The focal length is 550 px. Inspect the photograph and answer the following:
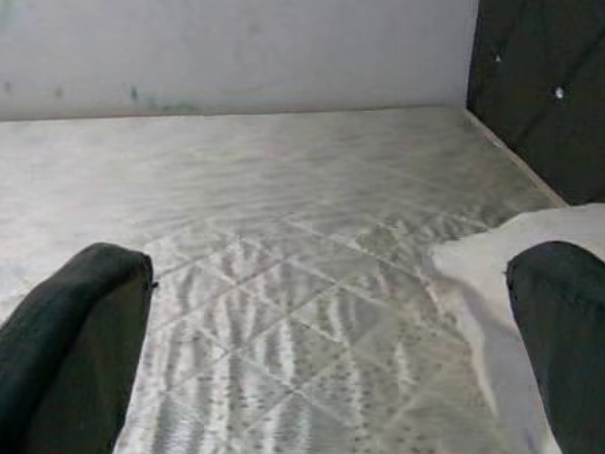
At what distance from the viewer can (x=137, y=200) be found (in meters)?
0.949

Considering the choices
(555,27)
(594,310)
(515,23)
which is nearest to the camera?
(594,310)

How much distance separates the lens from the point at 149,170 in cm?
105.7

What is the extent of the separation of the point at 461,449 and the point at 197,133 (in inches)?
35.45

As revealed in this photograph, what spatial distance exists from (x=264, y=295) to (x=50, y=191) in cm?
51.1

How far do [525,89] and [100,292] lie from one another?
1.098 metres

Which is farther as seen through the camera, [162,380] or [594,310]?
[162,380]

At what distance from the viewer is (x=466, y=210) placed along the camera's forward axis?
2.994ft

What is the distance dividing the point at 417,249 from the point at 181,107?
76.9 centimetres

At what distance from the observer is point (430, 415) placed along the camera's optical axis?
21.99 inches

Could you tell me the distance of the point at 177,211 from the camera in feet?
3.002

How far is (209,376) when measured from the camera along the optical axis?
0.600 meters

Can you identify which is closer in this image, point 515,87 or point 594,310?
point 594,310

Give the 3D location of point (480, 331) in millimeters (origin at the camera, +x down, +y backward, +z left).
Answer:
(107, -565, -182)

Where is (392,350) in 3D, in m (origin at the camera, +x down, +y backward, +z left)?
(0.143, -0.637, -0.104)

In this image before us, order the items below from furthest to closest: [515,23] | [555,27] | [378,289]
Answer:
[515,23] > [555,27] > [378,289]

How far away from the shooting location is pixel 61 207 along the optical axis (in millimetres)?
933

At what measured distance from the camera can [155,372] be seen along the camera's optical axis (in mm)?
606

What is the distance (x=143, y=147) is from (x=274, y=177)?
0.319 m

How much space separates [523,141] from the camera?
3.475 ft

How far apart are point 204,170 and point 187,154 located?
0.090 m

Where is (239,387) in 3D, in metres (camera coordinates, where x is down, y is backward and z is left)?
(0.172, -0.587, 0.067)
